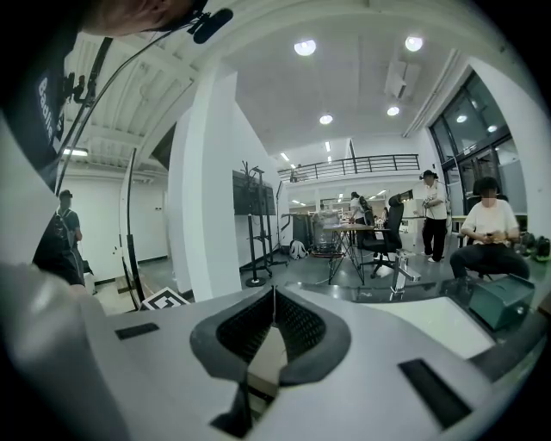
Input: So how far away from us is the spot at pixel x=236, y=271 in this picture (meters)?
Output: 0.795 meters, roughly.
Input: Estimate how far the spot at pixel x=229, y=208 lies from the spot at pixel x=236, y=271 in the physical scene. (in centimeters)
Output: I get 41.2 centimeters.
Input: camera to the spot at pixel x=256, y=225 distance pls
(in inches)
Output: 91.3 inches.
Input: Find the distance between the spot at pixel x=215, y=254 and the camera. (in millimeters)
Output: Roughly 657 millimeters from the viewpoint.
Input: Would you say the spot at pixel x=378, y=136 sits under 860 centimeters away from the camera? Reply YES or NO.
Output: YES
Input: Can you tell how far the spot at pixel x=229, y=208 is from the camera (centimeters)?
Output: Close to 77.3 centimeters.
